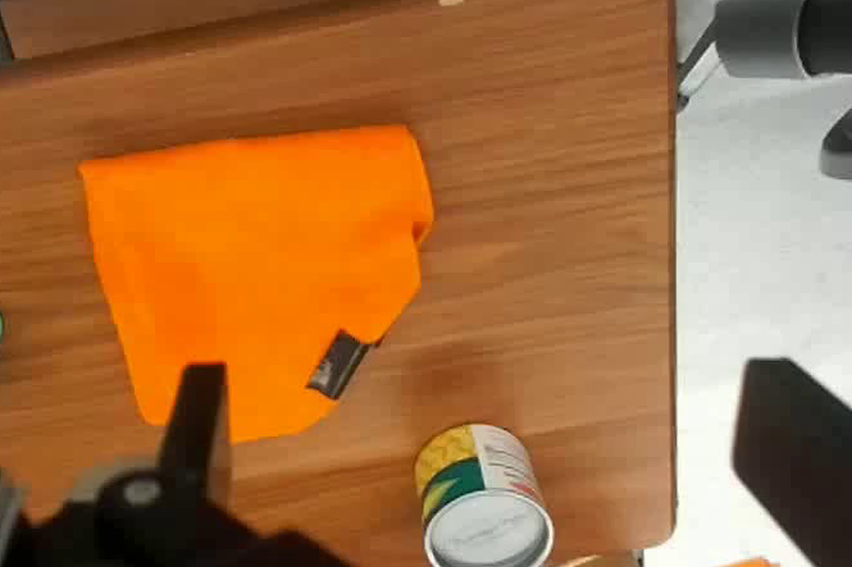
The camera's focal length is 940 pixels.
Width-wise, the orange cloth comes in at 6 inches.
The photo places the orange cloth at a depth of 18 inches.
